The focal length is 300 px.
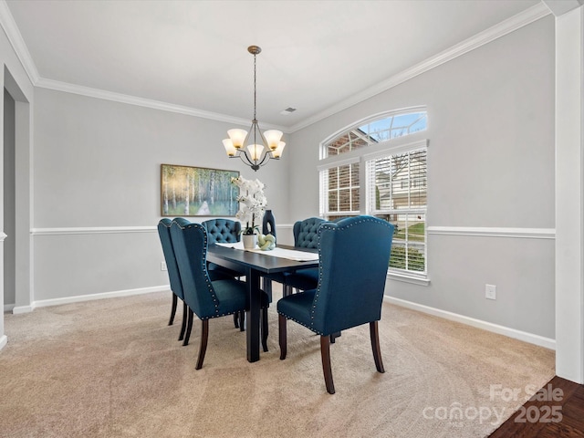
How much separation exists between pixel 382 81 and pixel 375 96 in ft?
0.77

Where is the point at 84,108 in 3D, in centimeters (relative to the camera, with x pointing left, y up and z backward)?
(267, 143, -392)

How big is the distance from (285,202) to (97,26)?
3615mm

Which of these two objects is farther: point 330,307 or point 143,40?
point 143,40

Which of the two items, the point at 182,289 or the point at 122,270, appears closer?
the point at 182,289

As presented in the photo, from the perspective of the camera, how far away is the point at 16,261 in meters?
3.43

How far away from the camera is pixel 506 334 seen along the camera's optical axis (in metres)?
2.66

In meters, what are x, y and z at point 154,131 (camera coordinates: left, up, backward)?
(1.97, 1.25, -4.38)

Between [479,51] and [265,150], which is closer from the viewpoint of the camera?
[479,51]

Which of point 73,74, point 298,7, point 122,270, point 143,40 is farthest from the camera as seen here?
point 122,270

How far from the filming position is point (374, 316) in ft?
6.64

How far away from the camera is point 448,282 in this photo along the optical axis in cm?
313

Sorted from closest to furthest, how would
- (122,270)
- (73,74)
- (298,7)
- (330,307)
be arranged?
(330,307) < (298,7) < (73,74) < (122,270)

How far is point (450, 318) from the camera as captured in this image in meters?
3.10

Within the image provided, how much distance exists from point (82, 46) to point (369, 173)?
3435 mm

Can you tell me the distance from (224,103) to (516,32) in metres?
3.41

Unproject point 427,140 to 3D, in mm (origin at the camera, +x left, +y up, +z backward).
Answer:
(-1465, 853, -3297)

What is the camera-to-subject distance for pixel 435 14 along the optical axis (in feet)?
8.19

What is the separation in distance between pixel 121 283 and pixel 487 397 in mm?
4183

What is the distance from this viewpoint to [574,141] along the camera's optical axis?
6.27ft

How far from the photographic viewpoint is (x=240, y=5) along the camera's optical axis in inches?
93.8

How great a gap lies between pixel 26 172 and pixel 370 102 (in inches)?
165

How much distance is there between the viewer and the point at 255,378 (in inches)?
77.9
